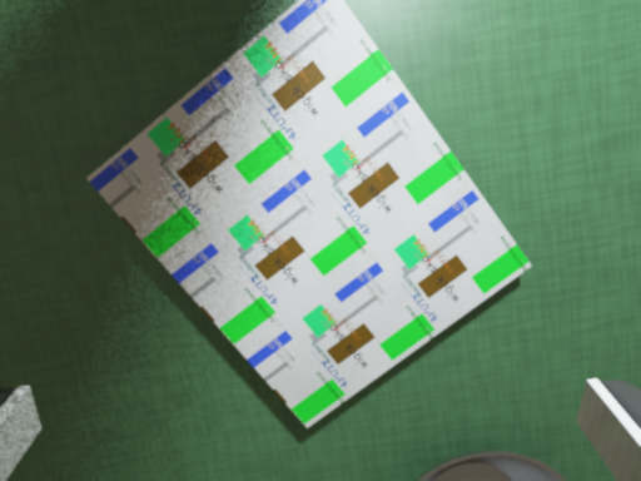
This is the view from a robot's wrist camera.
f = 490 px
> How far into the scene is the point at (114, 4), counting from the camera? A rough figure will do. Reply in plain English.
About 29 cm from the camera.
> In this picture, how far from the camera is the box at (312, 209)? A rough figure will do. Reply in plain English.
Estimated at 30 cm.
> Would you say the point at (602, 43) lies more than 40 cm from where the camera is?
No.
> what is distance of the point at (299, 302) to the camera
A rough figure will do. Reply in plain English.
Its depth is about 31 cm.
